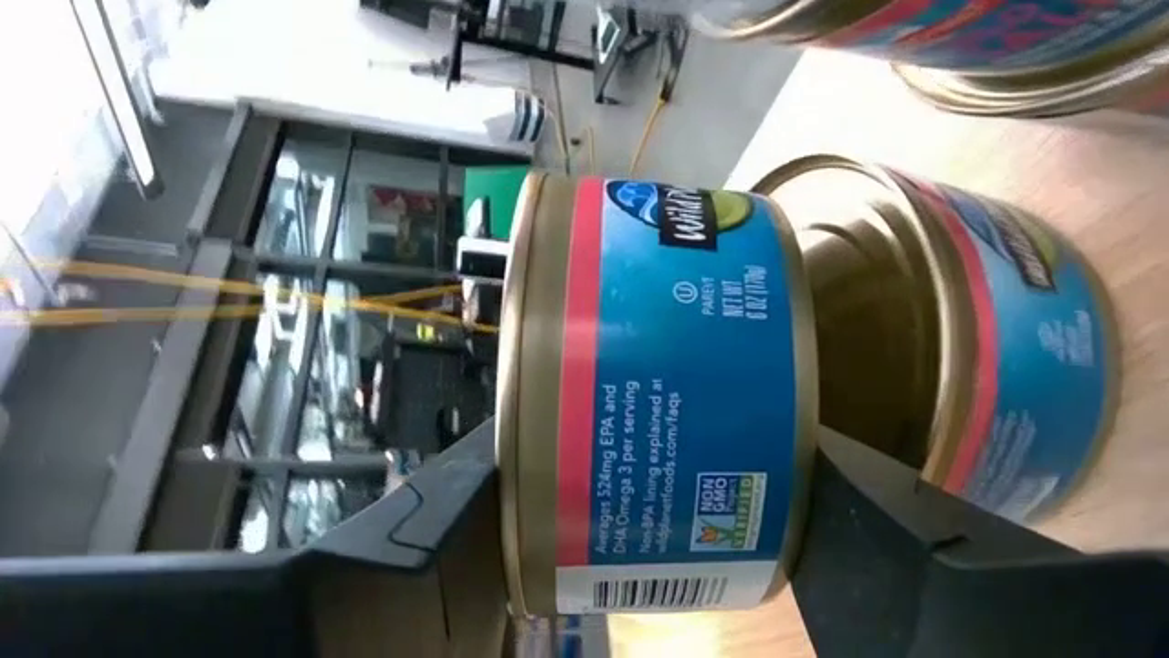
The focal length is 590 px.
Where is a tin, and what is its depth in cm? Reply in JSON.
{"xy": [654, 403], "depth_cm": 8.0}
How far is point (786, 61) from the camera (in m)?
1.94
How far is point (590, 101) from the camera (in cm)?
381.2
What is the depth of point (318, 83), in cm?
415.1
